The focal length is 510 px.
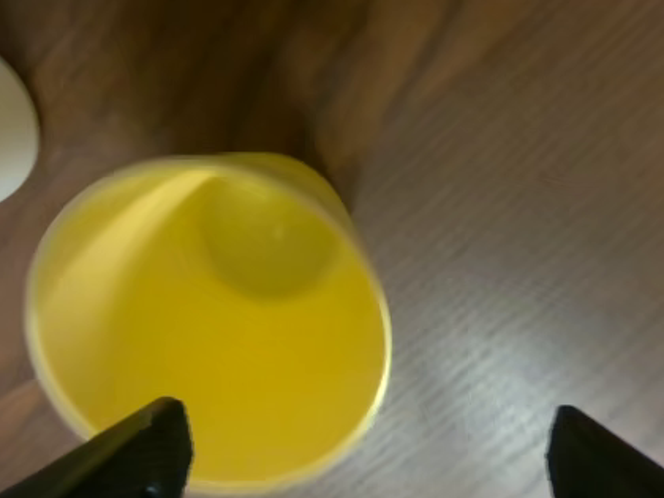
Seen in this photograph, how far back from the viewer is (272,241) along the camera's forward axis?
188 millimetres

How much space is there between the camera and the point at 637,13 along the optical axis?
0.16 meters

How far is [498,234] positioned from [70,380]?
141mm

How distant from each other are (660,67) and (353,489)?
20.3cm

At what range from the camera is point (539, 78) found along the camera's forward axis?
0.549 feet

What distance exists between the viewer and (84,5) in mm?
166

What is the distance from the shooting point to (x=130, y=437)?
0.08 m

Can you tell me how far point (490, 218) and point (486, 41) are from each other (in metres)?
0.06

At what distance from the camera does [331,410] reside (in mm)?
129

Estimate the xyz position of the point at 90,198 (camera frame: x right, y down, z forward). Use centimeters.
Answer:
(-4.8, -1.0, 10.5)

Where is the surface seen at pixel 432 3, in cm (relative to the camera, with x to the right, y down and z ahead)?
(3.2, -7.8, 16.2)

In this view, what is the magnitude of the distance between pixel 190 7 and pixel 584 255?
161 millimetres

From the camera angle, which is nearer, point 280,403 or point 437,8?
point 280,403

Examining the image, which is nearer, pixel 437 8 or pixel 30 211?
pixel 437 8

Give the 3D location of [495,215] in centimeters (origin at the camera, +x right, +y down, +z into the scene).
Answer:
(5.9, -1.2, 18.2)

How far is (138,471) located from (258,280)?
121 millimetres

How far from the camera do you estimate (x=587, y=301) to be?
0.19 m

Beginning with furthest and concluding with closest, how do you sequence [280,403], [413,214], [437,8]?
[413,214] → [437,8] → [280,403]

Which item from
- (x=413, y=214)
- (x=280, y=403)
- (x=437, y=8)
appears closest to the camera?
(x=280, y=403)

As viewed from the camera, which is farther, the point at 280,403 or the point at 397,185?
the point at 397,185

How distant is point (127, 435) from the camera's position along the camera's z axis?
75 millimetres

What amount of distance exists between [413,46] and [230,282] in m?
0.10

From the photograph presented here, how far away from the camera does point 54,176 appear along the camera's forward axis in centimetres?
18.4
